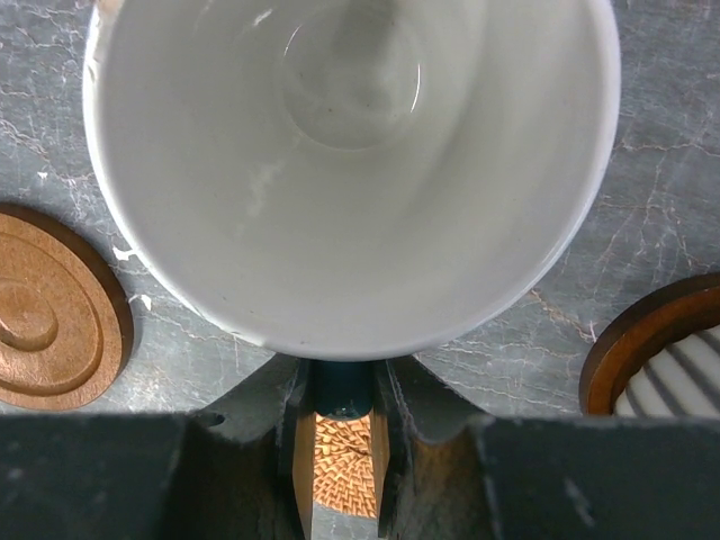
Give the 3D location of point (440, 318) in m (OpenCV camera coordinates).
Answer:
(0.015, 0.009, 0.089)

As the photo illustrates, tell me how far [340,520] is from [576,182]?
0.840 feet

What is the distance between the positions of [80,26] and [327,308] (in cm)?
16.5

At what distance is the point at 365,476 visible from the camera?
253mm

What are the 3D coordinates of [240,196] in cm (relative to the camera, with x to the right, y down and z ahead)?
(-2.7, -1.7, 10.9)

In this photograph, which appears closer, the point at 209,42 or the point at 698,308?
the point at 209,42

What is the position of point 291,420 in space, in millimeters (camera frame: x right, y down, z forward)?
(-10, 22, 72)

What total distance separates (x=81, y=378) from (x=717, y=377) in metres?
0.27

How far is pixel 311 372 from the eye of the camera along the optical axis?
102 millimetres

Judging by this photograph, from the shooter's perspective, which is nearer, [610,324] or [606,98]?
[606,98]

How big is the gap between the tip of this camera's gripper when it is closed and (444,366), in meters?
0.09

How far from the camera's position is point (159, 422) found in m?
0.03

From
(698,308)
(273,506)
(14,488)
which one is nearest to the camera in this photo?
(14,488)

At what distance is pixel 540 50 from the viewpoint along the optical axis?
84 millimetres

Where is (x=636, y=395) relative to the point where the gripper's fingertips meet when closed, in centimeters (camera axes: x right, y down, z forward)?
(10.9, 3.0, 3.6)

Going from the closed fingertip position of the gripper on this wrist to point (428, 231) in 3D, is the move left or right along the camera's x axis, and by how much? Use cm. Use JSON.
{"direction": "right", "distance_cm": 1.9}

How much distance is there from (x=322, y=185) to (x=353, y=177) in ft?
0.04

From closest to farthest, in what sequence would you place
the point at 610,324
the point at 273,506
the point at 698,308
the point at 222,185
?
the point at 273,506 → the point at 222,185 → the point at 698,308 → the point at 610,324

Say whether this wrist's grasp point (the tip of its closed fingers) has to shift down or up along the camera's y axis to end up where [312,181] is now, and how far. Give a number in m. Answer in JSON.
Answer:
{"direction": "up", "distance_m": 0.041}

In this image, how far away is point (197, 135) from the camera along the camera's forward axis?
10.2 centimetres

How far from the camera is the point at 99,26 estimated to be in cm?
7.5

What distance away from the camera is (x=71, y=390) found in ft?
0.79

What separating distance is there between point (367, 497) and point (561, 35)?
0.24 metres

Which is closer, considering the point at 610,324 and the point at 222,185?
the point at 222,185

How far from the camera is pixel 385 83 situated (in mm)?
151

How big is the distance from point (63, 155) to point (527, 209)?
196mm

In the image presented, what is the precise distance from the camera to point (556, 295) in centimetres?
20.8
